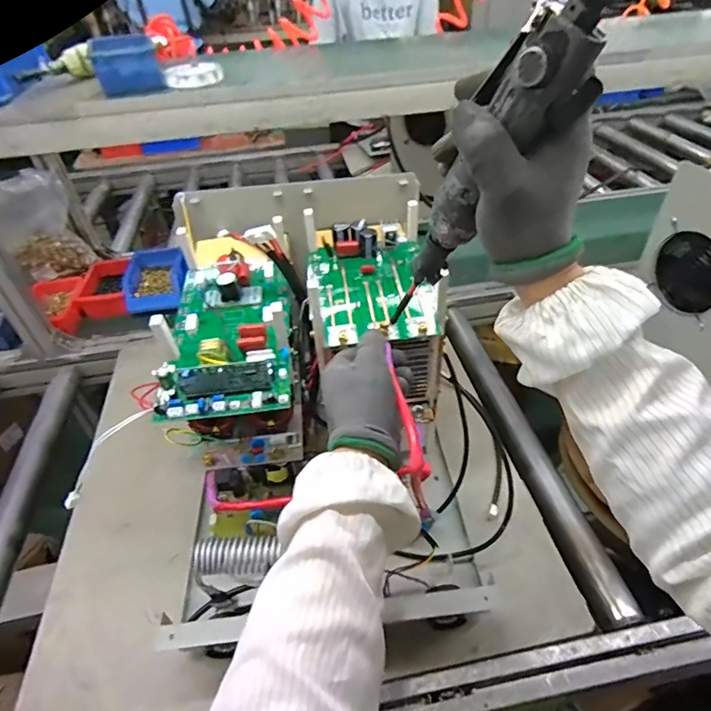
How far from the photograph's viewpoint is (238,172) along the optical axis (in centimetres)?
153.4

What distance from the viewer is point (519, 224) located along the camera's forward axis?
0.28m

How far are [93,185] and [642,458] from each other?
5.639 feet

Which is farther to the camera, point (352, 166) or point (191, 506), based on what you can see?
point (352, 166)

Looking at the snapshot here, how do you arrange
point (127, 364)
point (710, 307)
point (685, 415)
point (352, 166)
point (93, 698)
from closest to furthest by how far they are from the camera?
point (685, 415) < point (93, 698) < point (710, 307) < point (127, 364) < point (352, 166)

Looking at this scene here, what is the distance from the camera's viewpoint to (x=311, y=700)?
0.821 feet

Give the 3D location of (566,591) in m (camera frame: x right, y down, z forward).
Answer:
(0.234, 0.262, 0.516)

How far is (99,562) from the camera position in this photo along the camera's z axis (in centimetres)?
54.5

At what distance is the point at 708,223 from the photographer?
578 mm

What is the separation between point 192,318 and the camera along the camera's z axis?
49.3 cm

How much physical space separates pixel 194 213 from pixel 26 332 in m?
0.42

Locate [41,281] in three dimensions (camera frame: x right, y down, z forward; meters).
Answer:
(-0.627, -0.147, 0.927)

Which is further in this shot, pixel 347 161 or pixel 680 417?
pixel 347 161

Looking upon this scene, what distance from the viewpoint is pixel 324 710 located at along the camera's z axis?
252mm

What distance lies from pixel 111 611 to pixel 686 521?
1.811 feet

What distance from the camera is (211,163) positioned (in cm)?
160.9

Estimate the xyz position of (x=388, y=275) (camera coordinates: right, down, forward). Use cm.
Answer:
(3.9, -9.4, 54.9)

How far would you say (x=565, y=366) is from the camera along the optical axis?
296mm

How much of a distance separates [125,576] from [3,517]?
0.22 metres

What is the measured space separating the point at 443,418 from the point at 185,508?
1.185ft

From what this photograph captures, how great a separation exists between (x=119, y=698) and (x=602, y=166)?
160.5 cm

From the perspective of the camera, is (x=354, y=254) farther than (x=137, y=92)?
No

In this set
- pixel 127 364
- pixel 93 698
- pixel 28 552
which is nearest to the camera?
pixel 93 698
